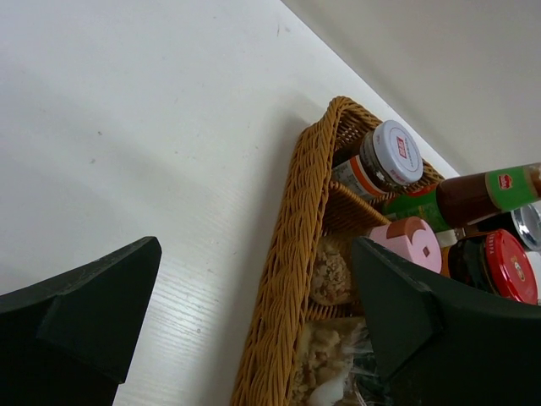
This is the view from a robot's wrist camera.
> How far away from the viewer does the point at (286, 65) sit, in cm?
41.2 cm
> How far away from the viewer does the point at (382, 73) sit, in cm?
54.8 cm
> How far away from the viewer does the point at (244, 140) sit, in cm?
32.9 cm
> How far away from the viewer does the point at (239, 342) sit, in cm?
25.6 cm
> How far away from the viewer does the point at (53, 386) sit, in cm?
7.8 cm
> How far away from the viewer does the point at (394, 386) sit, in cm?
10.2 cm
